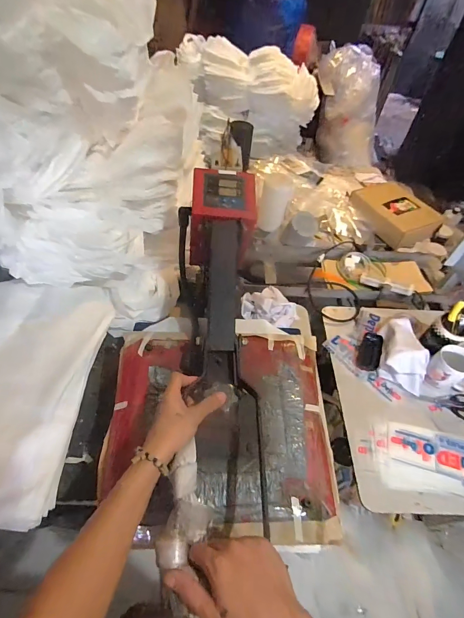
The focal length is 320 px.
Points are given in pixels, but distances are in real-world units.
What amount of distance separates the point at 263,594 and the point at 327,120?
95.81 inches

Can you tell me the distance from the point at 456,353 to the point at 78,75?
96.3cm

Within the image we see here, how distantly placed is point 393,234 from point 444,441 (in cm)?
68.3

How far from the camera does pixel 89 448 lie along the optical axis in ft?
2.130

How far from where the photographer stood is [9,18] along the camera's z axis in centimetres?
52.9

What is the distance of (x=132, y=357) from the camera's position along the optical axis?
61.9 cm

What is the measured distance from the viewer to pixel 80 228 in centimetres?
72.0

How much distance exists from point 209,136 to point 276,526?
1.850 m

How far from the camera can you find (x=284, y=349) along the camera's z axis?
0.649 metres

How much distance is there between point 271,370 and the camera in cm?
61.3

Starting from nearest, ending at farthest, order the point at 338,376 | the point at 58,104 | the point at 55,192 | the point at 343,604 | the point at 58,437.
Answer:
1. the point at 58,437
2. the point at 58,104
3. the point at 55,192
4. the point at 338,376
5. the point at 343,604

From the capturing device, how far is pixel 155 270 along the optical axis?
85.9 cm

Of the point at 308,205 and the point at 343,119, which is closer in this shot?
the point at 308,205

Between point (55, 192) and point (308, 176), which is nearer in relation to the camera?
point (55, 192)

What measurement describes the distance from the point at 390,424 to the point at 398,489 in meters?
0.137

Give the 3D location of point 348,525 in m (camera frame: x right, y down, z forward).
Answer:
(0.449, 0.839, 1.173)

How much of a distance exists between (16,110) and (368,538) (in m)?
1.620

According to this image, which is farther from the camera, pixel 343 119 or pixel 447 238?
pixel 343 119

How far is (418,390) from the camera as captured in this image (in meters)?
0.796

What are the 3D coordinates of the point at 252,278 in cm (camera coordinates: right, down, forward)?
(8.9, -12.8, 148.6)

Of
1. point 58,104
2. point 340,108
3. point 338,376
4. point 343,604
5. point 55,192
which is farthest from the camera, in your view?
point 340,108

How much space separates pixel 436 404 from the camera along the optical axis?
786mm

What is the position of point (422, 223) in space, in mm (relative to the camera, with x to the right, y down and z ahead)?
(623, -270, 1118)
